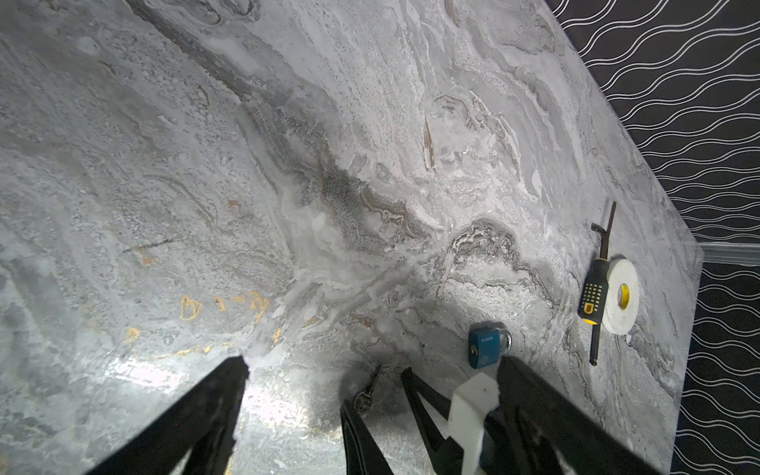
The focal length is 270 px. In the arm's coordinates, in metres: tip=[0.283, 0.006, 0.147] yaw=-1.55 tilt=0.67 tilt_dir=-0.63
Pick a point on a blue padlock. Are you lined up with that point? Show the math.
Blue padlock: at (489, 342)
Going straight down, the gripper lands at: (297, 297)
Error right in the image: about 0.210 m
Error up in the image: about -0.065 m
Image right, in the arm's axes = (cos(yaw), sin(yaw)) = (cos(-1.55), sin(-1.55)) = (0.021, -1.000)
Image up, in the arm's axes = (-sin(yaw), cos(yaw)) = (1.000, 0.021)
Move = error right * image right + error up * image up = 0.210 * (0.021, -1.000) + (-0.065) * (1.000, 0.021) = (-0.061, -0.211) m
New position = tip + move = (0.283, 0.006) + (-0.061, -0.211) = (0.222, -0.205) m
Distance to move = sqrt((-0.061)^2 + (-0.211)^2) = 0.220 m
Lined up (within 0.02 m)? 0.220 >= 0.02, so no
